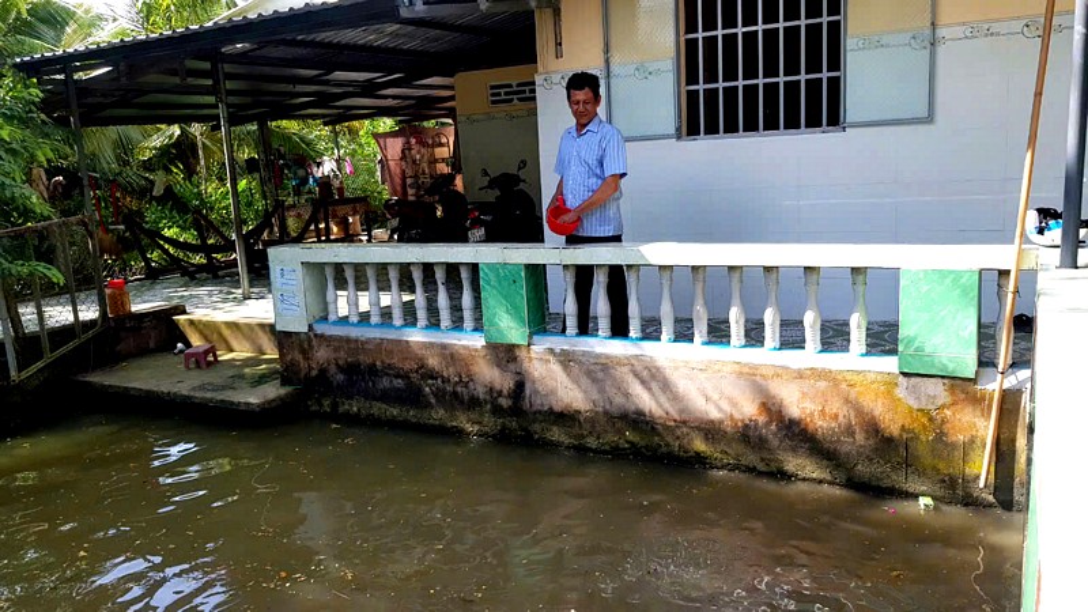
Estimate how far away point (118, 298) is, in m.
8.078
